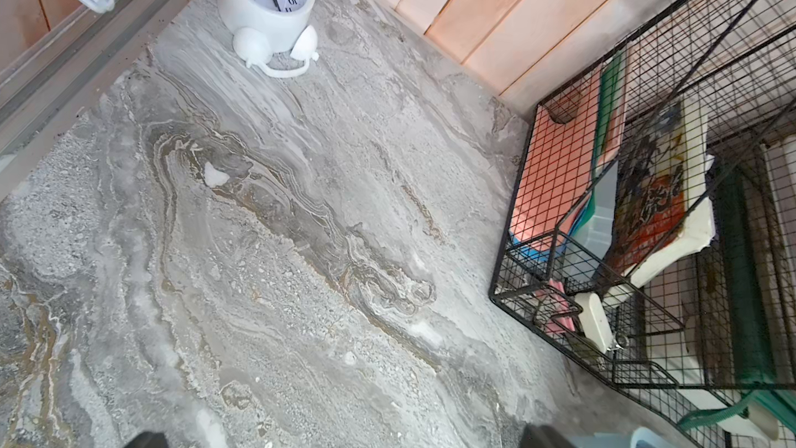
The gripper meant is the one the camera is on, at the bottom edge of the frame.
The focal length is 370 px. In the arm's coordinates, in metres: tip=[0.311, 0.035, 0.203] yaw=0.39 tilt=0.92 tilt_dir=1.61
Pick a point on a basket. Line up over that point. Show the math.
Basket: pixel (698, 210)
Where the gripper would land: (231, 408)
Offset right in the image ≈ 0.385 m
Offset up in the image ≈ 0.154 m
Image right, in the arm's axes = (cos(yaw), sin(yaw)) = (cos(0.39), sin(0.39)) = (0.925, 0.380)
Image up, in the arm's axes = (-sin(yaw), cos(yaw)) = (-0.380, 0.925)
Move = offset right × image right + offset up × image up = 0.385 × (0.925, 0.380) + 0.154 × (-0.380, 0.925) = (0.298, 0.289) m
New position = tip + move = (0.311, 0.035) + (0.298, 0.289) = (0.609, 0.324) m
Length of the move = √(0.298² + 0.289²) = 0.415 m
Lined up already (within 0.02 m)? 0.415 ≥ 0.02, so no
